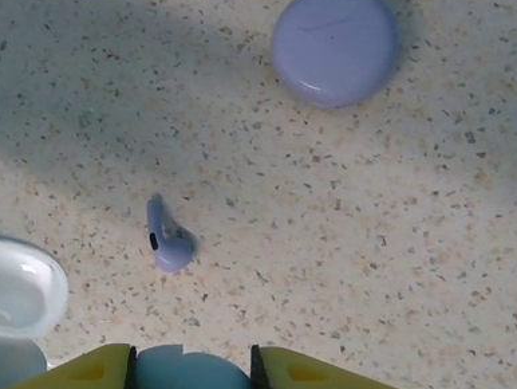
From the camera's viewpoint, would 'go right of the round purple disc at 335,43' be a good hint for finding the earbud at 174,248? no
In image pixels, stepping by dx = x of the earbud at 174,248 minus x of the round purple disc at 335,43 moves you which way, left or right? left
